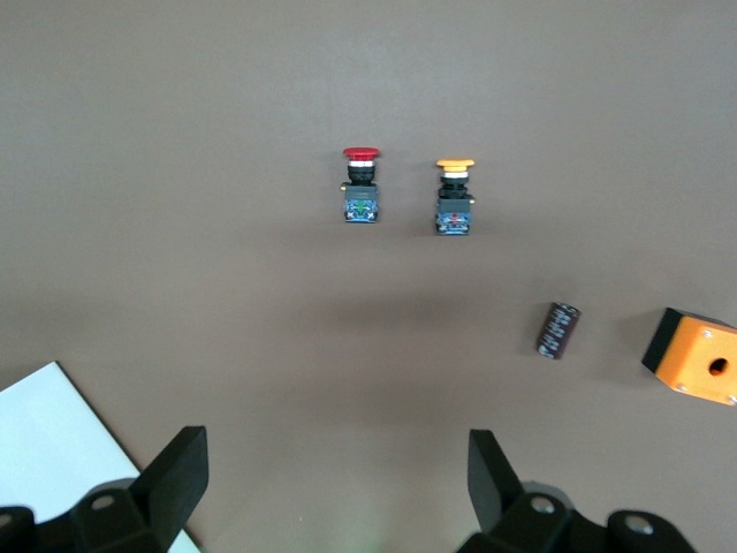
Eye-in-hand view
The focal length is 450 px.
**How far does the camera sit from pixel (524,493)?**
4.3 in.

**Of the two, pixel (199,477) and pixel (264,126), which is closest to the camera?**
Pixel (199,477).

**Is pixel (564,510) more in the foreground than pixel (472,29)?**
Yes.

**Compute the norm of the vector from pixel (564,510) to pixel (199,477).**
4.4 in.

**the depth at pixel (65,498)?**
19.7 in.

